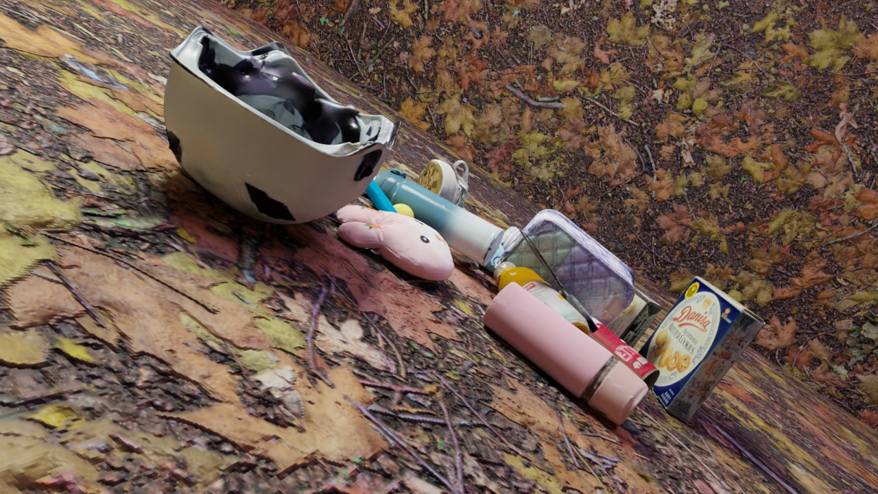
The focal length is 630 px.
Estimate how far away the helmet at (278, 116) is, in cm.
65.3
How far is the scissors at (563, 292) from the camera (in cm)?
85.5
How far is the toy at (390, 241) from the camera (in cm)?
79.8
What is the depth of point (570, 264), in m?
0.935
